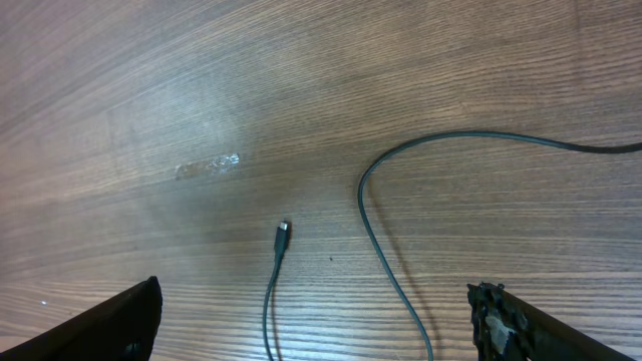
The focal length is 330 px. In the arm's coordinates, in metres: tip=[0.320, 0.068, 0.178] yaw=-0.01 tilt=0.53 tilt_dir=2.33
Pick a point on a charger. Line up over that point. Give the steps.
Charger: at (268, 291)
Spot straight below the gripper: (405, 210)
Offset right in the image: about -0.131 m
Offset up in the image: about -0.090 m
Image right, in the arm's axes = (cos(yaw), sin(yaw)) = (cos(-0.01), sin(-0.01)) = (1.000, -0.010)
Image up, in the arm's axes = (-sin(yaw), cos(yaw)) = (0.010, 1.000)
Move = offset right * image right + offset up * image up = -0.131 * (1.000, -0.010) + (-0.090) * (0.010, 1.000) = (-0.132, -0.089) m
Goal = tip + move = (0.320, 0.068) + (-0.132, -0.089) = (0.188, -0.021) m
Distance to move = sqrt((-0.132)^2 + (-0.089)^2) = 0.159 m
Lined up already (within 0.02 m)? 0.159 >= 0.02, so no
